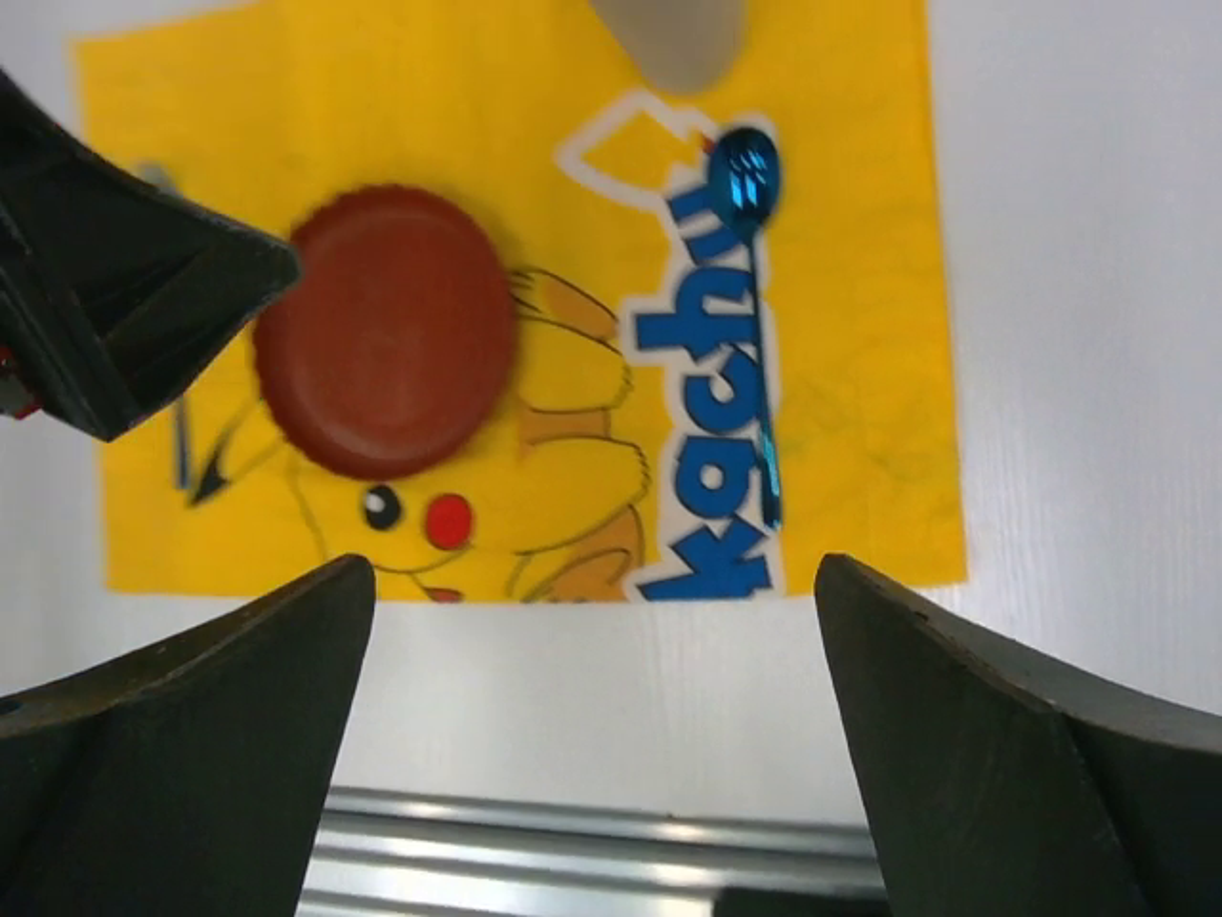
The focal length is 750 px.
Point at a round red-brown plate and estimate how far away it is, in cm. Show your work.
Location: (388, 358)
Endpoints: (334, 472), (443, 199)
Apparent size = √((443 - 334)² + (472 - 199)²) = 294 px
True size ≈ 17.6 cm
Depth = focal length · true size / apparent size = 750 · 17.6 / 294 = 44.9 cm
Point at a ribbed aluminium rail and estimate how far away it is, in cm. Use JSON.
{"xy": [573, 841], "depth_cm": 43.5}
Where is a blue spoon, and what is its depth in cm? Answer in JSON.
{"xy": [760, 344], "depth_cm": 39.7}
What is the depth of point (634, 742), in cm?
42.4
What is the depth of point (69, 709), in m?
0.073
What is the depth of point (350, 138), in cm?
45.7
